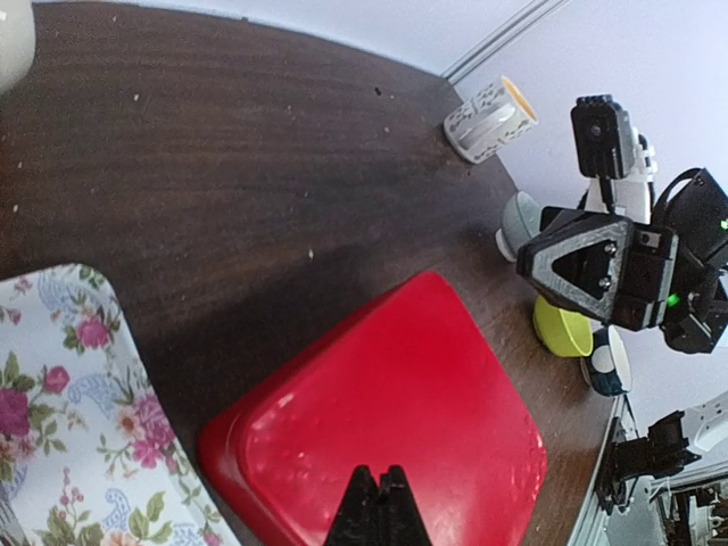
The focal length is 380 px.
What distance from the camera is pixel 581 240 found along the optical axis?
191 mm

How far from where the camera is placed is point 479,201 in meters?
0.508

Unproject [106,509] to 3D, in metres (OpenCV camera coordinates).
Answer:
(-0.122, 0.102, 0.124)

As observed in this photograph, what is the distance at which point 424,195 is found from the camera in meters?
0.415

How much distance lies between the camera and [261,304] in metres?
0.230

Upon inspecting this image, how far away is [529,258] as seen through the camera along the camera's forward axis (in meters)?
0.184

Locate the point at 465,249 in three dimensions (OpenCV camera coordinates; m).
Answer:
(0.104, -0.039, 0.425)

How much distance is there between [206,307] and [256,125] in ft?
0.544

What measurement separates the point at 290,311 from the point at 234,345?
0.047 meters

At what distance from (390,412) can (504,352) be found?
25.8cm

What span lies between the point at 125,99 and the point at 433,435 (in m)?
0.297

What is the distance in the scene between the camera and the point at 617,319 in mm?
204

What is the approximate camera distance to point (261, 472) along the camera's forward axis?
127 millimetres

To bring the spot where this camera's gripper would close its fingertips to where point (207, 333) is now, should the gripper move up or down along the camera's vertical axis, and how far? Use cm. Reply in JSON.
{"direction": "up", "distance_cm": 2.5}

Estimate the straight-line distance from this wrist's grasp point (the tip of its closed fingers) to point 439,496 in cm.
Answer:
10.2

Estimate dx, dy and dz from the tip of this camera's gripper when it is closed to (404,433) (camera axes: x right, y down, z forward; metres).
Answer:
(0.014, 0.020, 0.084)

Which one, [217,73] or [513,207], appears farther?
[513,207]

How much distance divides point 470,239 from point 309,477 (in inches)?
14.18

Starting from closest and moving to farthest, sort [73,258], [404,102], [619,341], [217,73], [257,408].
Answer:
[257,408] < [73,258] < [217,73] < [404,102] < [619,341]

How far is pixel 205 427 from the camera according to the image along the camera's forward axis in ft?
0.572

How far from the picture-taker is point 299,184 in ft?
0.962

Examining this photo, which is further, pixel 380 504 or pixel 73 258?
pixel 73 258

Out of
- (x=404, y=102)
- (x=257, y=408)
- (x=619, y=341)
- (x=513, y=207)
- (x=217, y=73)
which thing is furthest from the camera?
(x=619, y=341)

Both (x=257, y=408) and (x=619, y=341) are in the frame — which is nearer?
(x=257, y=408)

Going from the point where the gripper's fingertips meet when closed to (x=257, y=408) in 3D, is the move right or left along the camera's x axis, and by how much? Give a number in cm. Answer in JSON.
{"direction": "left", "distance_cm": 4.6}

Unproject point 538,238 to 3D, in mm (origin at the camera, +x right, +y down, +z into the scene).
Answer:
(89, -25, 194)
